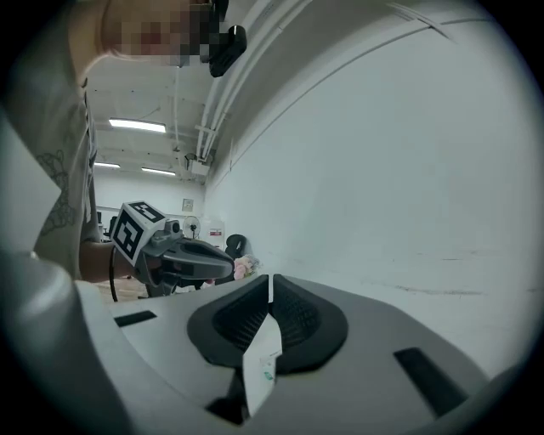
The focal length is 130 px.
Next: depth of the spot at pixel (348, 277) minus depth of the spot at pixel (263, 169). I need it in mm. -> -604 mm
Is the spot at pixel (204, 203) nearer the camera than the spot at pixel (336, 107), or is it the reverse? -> the spot at pixel (336, 107)
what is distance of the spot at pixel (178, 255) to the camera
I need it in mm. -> 156 mm
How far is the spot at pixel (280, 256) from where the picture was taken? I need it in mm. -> 753 mm
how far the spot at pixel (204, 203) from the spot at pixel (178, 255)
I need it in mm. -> 5361 mm
